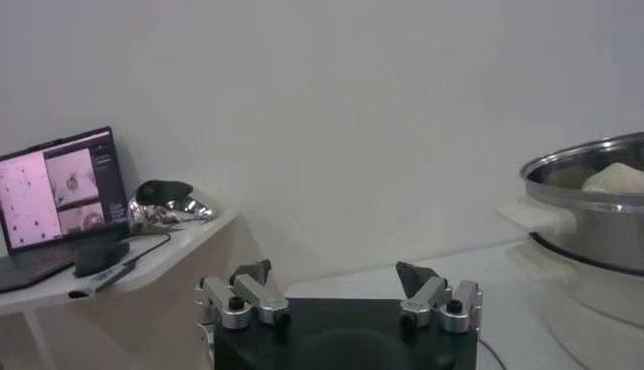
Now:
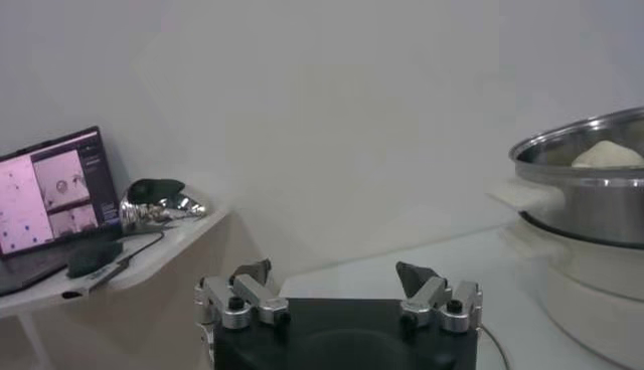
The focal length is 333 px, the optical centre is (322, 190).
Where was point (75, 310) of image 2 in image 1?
[80, 308]
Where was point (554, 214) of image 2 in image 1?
[566, 237]
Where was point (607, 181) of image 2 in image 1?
[620, 207]
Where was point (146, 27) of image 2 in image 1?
[162, 31]
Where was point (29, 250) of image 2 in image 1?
[37, 246]
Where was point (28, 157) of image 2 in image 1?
[41, 154]
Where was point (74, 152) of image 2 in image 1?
[86, 150]
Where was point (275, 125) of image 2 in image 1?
[285, 132]
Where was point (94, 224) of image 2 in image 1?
[101, 223]
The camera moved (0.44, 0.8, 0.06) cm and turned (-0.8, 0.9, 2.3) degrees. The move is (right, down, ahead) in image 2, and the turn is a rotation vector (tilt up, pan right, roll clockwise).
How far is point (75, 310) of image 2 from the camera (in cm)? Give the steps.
Same point in image 1: (80, 308)
Lens distortion: small
Corrected for the turn = (80, 308) rotated by (0.8, -0.9, -2.3) degrees = (78, 314)
Shift in y = 314 - 310 = 4 px, too small to triangulate
Estimated depth ≈ 92.7 cm
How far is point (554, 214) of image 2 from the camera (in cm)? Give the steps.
Same point in image 1: (566, 237)
Lens distortion: small
Corrected for the turn = (566, 237) rotated by (0.8, -0.9, -2.3) degrees = (559, 222)
Shift in y = 222 - 214 = 8 px, too small to triangulate
Estimated depth ≈ 33.6 cm
